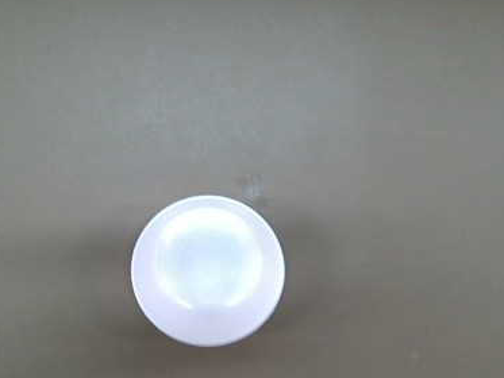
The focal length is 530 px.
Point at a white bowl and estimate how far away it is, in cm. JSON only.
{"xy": [207, 259], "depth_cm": 45.6}
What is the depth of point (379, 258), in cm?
46.1
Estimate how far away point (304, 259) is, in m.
0.46
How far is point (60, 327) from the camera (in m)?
0.46
